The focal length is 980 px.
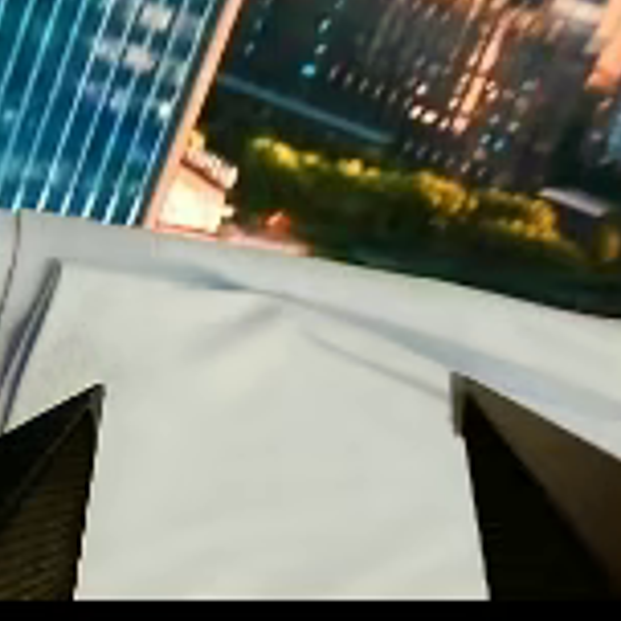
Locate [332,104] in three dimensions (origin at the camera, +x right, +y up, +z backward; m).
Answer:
(0.006, 0.058, -0.272)

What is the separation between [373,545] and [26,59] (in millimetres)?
202

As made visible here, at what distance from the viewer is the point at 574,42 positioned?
293mm

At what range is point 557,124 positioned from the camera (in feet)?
0.99

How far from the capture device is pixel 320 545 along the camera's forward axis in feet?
1.10

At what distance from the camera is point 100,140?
24.8 centimetres

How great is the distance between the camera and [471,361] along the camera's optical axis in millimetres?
322

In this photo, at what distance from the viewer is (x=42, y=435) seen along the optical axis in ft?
0.34

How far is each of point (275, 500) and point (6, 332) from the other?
4.18 inches

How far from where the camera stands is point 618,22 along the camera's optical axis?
295 millimetres

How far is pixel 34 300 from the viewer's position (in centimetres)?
26.7

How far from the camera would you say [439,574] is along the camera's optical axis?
35.8cm

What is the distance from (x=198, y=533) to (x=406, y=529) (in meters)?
0.07

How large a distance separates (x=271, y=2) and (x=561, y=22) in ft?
0.30

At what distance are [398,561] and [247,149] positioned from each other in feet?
0.54

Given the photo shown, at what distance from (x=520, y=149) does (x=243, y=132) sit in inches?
3.55

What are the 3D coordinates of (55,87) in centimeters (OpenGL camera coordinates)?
(-6.3, 5.5, -23.8)

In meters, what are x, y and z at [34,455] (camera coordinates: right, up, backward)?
(-0.027, -0.014, -0.097)
